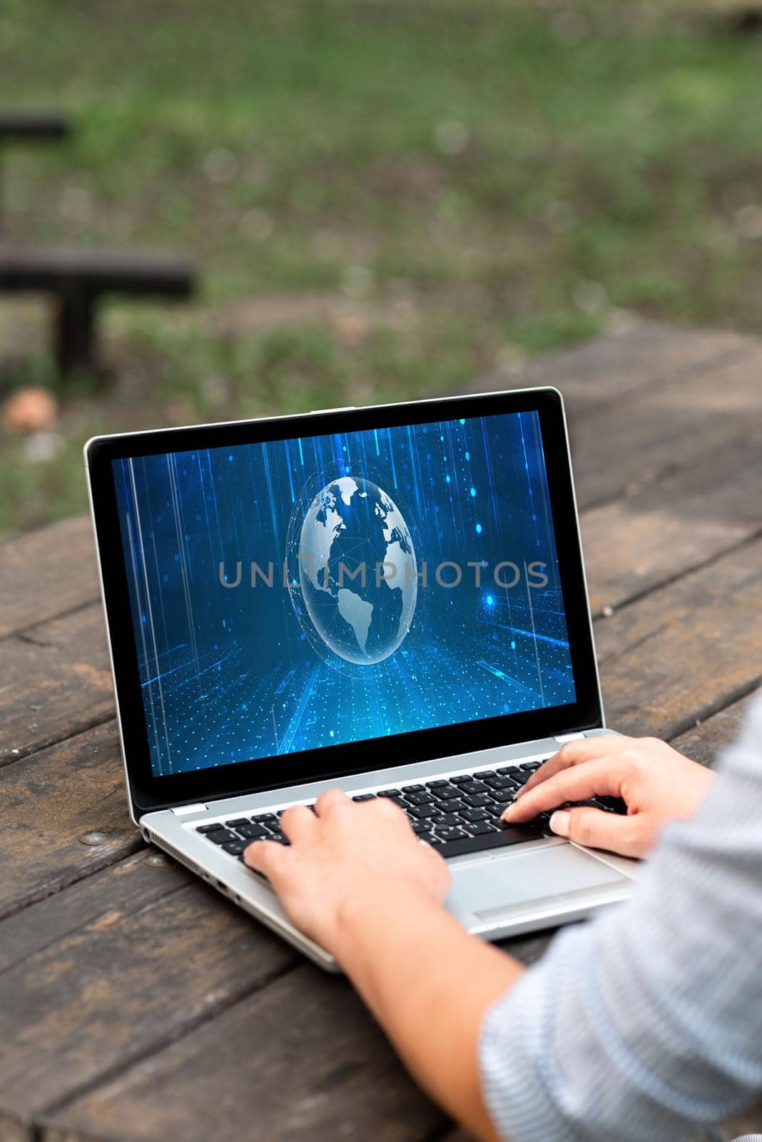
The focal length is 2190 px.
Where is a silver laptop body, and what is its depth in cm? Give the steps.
Location: (477, 740)
Endpoints: (89, 457), (628, 886)
Size in the image = √((628 - 89)² + (886 - 457)²) = 689 px
True size ≈ 45.4 cm
Depth = focal length · true size / size in the image = 2190 · 45.4 / 689 = 144.3 cm
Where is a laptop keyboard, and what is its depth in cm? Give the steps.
Location: (426, 812)
Endpoints: (200, 833), (617, 799)
Size in the image = √((617 - 200)² + (833 - 799)²) = 418 px
True size ≈ 27.2 cm
Depth = focal length · true size / size in the image = 2190 · 27.2 / 418 = 142.5 cm
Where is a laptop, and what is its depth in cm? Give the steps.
Location: (354, 639)
Endpoints: (93, 439), (632, 877)
Size in the image = √((632 - 93)² + (877 - 439)²) = 695 px
True size ≈ 47.0 cm
Depth = focal length · true size / size in the image = 2190 · 47.0 / 695 = 148.1 cm
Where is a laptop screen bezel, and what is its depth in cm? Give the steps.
Location: (359, 749)
Endpoints: (113, 654), (578, 557)
Size in the image = √((578 - 113)² + (654 - 557)²) = 475 px
True size ≈ 32.2 cm
Depth = focal length · true size / size in the image = 2190 · 32.2 / 475 = 148.5 cm
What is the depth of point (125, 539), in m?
1.446
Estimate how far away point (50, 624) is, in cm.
185.5
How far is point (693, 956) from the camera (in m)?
1.083
